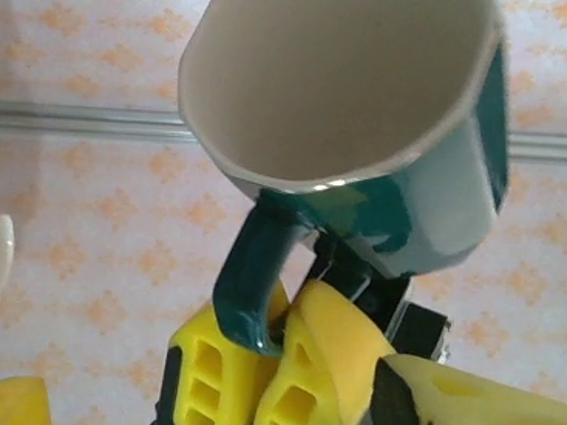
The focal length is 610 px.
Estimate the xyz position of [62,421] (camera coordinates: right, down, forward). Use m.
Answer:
(-0.267, 0.253, 0.725)

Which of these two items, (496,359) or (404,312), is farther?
(496,359)

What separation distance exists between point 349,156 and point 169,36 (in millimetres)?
606

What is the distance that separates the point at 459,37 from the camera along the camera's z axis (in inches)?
5.53

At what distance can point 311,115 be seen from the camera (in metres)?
0.15

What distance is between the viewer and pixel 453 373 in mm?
89

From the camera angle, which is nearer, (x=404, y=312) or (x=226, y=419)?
(x=226, y=419)

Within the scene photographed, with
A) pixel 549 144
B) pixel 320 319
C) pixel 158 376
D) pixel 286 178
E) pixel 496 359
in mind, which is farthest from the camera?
pixel 549 144

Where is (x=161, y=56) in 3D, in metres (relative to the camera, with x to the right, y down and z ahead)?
(-0.151, -0.193, 0.730)

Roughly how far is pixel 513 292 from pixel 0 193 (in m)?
0.71

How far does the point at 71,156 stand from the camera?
83.9 cm

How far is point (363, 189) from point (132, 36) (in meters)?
0.62

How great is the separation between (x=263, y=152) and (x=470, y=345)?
748mm

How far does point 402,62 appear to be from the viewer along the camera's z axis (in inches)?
5.68

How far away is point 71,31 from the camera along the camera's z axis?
677mm

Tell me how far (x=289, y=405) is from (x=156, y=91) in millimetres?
693

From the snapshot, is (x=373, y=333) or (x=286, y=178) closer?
(x=286, y=178)

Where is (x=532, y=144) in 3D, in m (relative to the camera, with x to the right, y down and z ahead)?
(0.351, -0.099, 0.913)

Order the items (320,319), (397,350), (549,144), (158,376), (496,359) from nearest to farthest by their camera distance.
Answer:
(320,319) → (397,350) → (158,376) → (496,359) → (549,144)

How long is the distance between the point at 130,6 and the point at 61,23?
3.60 inches

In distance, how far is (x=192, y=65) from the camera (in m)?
0.15

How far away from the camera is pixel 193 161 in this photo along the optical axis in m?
0.86

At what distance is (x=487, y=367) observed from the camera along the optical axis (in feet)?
2.70
